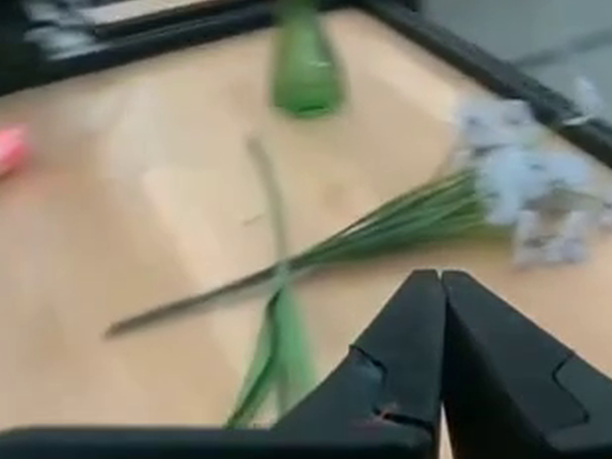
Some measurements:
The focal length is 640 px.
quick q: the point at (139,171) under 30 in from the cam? yes
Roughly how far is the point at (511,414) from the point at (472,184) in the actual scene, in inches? 13.6 in
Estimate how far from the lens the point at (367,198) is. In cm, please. 45.3 cm
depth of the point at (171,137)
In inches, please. 21.5 in
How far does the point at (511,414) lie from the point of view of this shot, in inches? 2.5 in
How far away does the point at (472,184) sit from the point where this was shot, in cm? 39.5 cm
